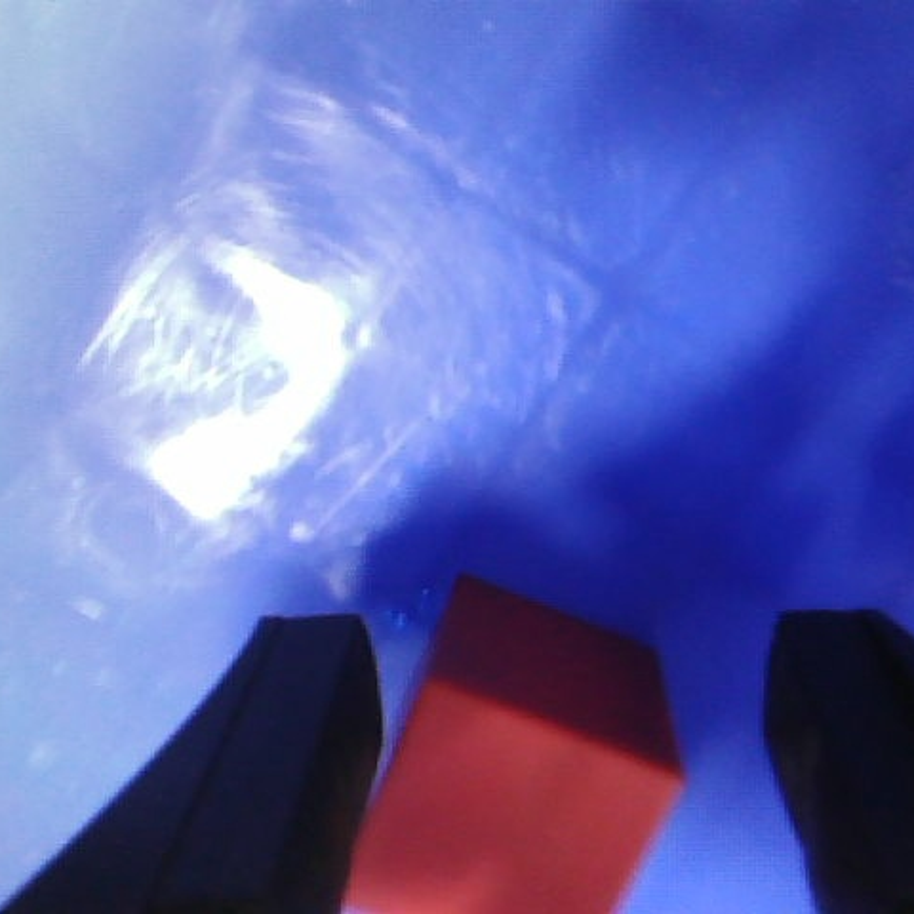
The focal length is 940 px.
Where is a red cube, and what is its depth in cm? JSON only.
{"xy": [530, 789], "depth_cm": 12.4}
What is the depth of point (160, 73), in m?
0.140
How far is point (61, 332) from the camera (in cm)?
14.7
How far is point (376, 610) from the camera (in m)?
0.153
